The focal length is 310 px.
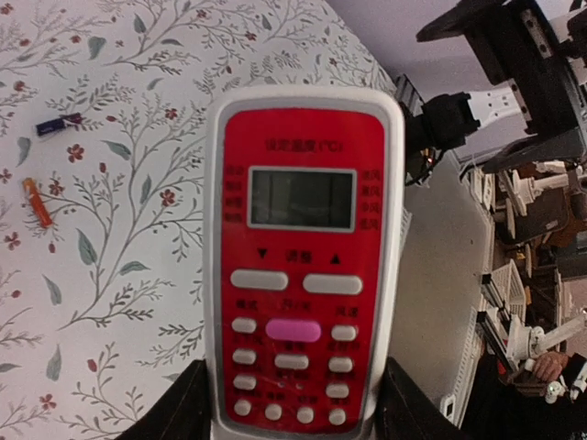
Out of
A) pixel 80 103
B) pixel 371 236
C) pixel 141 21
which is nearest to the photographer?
pixel 371 236

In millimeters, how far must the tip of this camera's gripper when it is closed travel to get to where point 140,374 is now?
201

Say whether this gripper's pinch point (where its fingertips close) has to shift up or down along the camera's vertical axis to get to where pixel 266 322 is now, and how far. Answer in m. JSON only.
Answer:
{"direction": "up", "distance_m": 0.024}

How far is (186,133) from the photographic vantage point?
11.69 inches

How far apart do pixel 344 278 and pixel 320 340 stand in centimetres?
1.9

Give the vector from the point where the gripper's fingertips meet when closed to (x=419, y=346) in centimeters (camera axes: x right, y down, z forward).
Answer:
(21.9, 17.2, 37.8)

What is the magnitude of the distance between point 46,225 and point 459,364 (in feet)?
2.427

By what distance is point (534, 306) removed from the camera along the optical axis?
241.6 centimetres

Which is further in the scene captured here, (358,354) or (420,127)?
(420,127)

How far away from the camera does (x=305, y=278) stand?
0.258ft

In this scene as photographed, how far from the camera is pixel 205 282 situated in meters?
0.084

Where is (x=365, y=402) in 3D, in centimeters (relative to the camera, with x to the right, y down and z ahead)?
(2.2, 5.5, 7.9)

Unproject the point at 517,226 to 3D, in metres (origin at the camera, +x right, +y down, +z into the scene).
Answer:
(1.518, 0.079, 1.718)

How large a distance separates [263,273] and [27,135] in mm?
263

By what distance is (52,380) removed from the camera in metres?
0.175

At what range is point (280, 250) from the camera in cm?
8.0

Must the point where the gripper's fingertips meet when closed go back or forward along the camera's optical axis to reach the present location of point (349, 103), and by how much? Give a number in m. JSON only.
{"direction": "back", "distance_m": 0.017}

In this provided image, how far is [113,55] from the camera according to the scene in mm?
257

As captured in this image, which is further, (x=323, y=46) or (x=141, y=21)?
(x=323, y=46)

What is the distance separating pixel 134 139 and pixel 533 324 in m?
3.494

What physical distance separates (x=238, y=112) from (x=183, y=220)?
0.219m

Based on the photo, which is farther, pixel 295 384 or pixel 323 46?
pixel 323 46

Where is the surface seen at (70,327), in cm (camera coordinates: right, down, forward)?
(-17.6, 9.0, 19.7)

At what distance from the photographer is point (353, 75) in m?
0.510

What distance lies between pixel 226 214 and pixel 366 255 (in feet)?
0.124

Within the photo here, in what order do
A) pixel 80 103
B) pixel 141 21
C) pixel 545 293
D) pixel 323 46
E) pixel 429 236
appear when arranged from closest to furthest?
pixel 80 103
pixel 141 21
pixel 323 46
pixel 429 236
pixel 545 293

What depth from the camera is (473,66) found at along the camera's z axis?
0.567 metres
